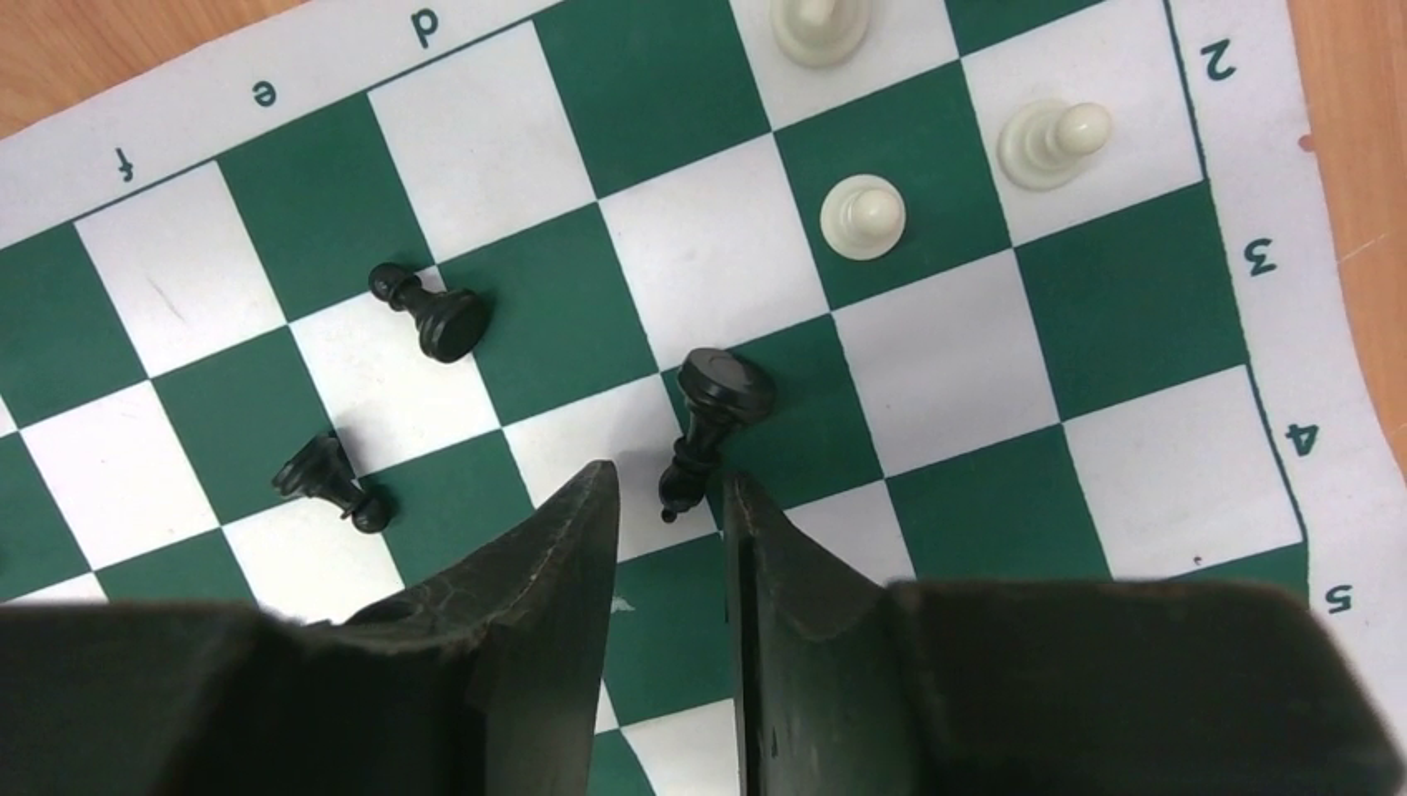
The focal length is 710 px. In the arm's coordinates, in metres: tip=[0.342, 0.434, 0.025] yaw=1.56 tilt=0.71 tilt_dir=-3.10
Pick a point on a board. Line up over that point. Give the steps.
Board: pixel (1072, 410)
Going straight down, the gripper lands at: (668, 480)
Gap right in the image ~ 0.083 m
Gap up in the image ~ 0.015 m
Image right, in the arm's axes = (cos(yaw), sin(yaw)) = (cos(1.56), sin(1.56)) = (0.011, 1.000)
Image up, in the arm's axes = (-sin(yaw), cos(yaw)) = (-1.000, 0.011)
Move = gap right * image right + gap up * image up = 0.083 * (0.011, 1.000) + 0.015 * (-1.000, 0.011) = (-0.014, 0.083) m
Target = tip + move = (0.342, 0.434) + (-0.014, 0.083) = (0.328, 0.517) m
Distance to move = sqrt((-0.014)**2 + 0.083**2) = 0.084 m
Lined up before moving (within 0.02 m)? 0.084 >= 0.02, so no
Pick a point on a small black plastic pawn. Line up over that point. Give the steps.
Small black plastic pawn: pixel (314, 476)
Going straight down, the gripper lands at: (668, 480)
Gap right in the image ~ -0.075 m
Gap up in the image ~ 0.001 m
Image right, in the arm's axes = (cos(yaw), sin(yaw)) = (cos(1.56), sin(1.56)) = (0.011, 1.000)
Image up, in the arm's axes = (-sin(yaw), cos(yaw)) = (-1.000, 0.011)
Move = gap right * image right + gap up * image up = -0.075 * (0.011, 1.000) + 0.001 * (-1.000, 0.011) = (-0.002, -0.075) m
Target = tip + move = (0.342, 0.434) + (-0.002, -0.075) = (0.340, 0.359) m
Distance to move = sqrt((-0.002)**2 + (-0.075)**2) = 0.075 m
Lined up before moving (within 0.02 m)? 0.075 >= 0.02, so no
